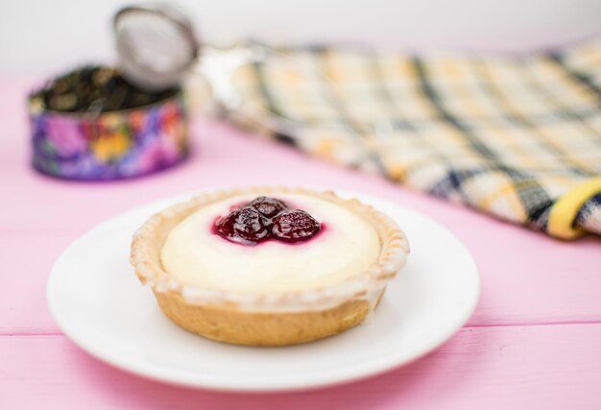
<question>is the purple patterned tin further away than 120cm from cam
(Y/N)</question>
<answer>N.</answer>
<question>Q: distance between the mini tart at (271,302) and the blueberry compote at (267,223)? Measure in cm. Leave out the unit.</question>
<answer>5.2</answer>
<question>Give me the direct distance from the round plate at (204,362) to the purple patterned tin at (108,140). Measure in cm. Leave out the unit.</question>
<answer>22.1</answer>
<question>At what distance from the camera does the mini tart appear? Measure in cm. Leave out the unit.</question>
<answer>36.8</answer>
<question>Estimate the camera's range to the white cream filling. Measure in cm. Leave out the unit.</question>
<answer>39.6</answer>
<question>Depth to the point at (86,216), please. Measure in cm. Leave out the unit.</question>
<answer>52.6</answer>
